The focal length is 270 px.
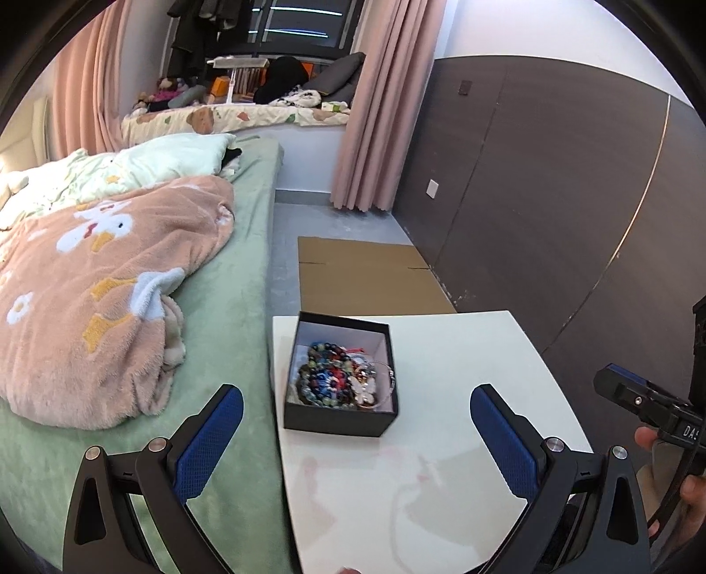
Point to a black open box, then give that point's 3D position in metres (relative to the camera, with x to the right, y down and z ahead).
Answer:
(339, 417), at (-0.014, 0.100, 0.232)

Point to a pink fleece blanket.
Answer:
(101, 282)

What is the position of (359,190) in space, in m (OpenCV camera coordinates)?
(0.028, -0.741, 1.619)

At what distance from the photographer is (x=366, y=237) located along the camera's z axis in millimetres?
1541

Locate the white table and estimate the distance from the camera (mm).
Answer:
(463, 353), 390 mm

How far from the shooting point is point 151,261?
0.983ft

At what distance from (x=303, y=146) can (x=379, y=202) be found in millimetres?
624

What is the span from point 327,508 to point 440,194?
4.671 feet

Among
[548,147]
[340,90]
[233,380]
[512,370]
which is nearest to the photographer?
[233,380]

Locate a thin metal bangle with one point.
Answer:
(391, 375)

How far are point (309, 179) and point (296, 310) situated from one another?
3.447 ft

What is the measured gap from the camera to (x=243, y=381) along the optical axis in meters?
0.29

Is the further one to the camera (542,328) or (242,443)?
(542,328)

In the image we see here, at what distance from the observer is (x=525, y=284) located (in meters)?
0.81

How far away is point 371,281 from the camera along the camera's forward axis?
1239 millimetres

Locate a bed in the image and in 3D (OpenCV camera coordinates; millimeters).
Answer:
(238,273), at (-195, -55, 422)

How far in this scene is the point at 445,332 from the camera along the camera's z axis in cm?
41.6

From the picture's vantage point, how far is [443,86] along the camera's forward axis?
1112 millimetres

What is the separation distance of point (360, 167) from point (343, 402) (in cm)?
153.5

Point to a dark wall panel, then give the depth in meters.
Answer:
(551,198), 0.668 meters

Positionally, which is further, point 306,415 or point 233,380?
point 233,380

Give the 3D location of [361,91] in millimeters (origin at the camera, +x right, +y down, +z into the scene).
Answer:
(34, -1197, 1158)

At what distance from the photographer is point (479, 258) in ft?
3.43
